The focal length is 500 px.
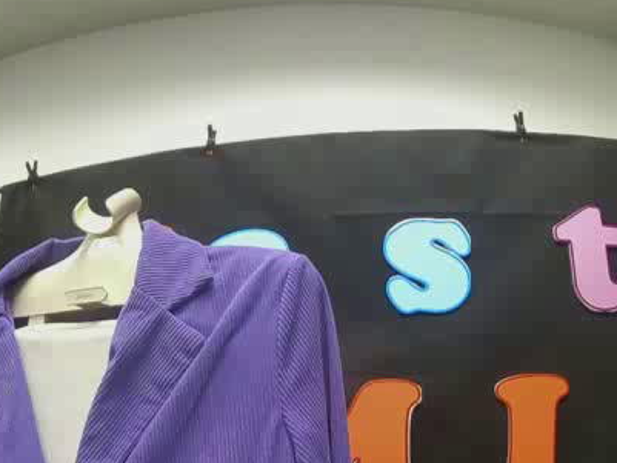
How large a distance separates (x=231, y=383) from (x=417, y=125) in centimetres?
132.6

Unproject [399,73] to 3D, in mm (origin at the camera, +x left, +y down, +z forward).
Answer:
(-295, -655, 1671)

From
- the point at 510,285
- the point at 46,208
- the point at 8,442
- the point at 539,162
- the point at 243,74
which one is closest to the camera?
the point at 8,442

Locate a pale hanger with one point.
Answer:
(88, 266)

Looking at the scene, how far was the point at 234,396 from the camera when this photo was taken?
1.225 ft

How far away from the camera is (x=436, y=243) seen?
115.1cm

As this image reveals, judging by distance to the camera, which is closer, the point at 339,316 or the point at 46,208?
the point at 339,316

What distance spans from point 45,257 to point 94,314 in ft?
0.41

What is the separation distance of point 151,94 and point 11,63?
3.080 feet

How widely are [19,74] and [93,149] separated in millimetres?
824

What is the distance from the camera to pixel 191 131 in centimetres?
155.3

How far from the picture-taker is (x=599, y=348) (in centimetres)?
98.7

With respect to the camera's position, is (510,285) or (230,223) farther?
(230,223)

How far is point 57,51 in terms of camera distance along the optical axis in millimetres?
1898

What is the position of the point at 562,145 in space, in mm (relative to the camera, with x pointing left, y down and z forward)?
(-680, -321, 1271)

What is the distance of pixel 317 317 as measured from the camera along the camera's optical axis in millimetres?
435

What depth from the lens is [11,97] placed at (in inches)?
70.13

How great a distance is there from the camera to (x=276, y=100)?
160.3cm
